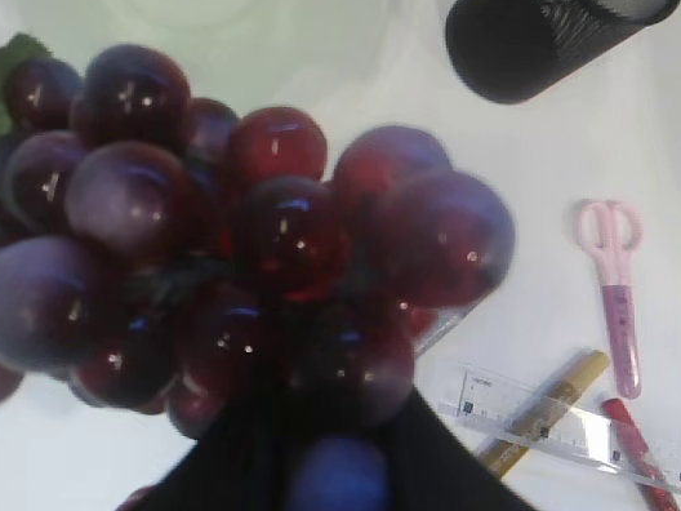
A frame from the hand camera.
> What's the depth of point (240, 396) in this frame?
About 10.1 cm from the camera.
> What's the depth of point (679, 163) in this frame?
About 45.7 cm from the camera.
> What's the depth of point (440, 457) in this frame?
About 8.4 cm from the camera.
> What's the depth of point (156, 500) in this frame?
About 7.3 cm from the camera.
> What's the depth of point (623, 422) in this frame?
About 39.0 cm from the camera.
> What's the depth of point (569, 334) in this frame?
About 39.7 cm from the camera.
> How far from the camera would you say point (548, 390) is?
Roughly 38.2 cm from the viewpoint.
